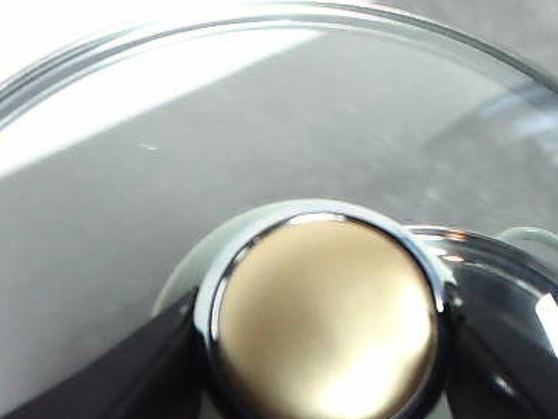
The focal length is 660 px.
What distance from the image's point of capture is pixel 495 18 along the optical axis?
0.813 metres

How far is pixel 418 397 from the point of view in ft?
0.336

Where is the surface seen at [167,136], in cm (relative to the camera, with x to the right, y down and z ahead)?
(-11.8, -7.8, 71.4)

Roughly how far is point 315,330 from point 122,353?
29 mm

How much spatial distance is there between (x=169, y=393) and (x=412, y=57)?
720mm

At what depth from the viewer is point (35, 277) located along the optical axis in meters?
0.613

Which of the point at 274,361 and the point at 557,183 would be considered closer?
the point at 274,361

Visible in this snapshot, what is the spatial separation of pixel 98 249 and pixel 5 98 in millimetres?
440

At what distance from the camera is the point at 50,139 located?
700mm

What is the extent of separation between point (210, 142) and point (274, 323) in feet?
1.998

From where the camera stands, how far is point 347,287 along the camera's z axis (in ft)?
0.360

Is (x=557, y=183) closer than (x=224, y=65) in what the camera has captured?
Yes

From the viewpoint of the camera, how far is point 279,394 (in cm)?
10.2

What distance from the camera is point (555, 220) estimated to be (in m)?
0.618

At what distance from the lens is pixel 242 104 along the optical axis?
2.421 feet

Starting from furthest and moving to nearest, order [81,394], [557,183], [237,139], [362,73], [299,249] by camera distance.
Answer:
[362,73] > [237,139] > [557,183] > [299,249] > [81,394]

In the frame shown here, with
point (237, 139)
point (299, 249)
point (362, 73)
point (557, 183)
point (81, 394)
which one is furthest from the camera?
point (362, 73)

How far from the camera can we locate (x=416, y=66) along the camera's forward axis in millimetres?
763

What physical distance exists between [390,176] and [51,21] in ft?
1.151

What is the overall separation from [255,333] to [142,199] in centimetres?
57.1

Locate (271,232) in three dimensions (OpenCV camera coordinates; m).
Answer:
(-0.001, 0.004, 0.116)

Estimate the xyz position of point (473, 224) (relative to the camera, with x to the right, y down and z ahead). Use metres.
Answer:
(0.184, 0.015, 0.620)

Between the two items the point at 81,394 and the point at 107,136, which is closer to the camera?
the point at 81,394
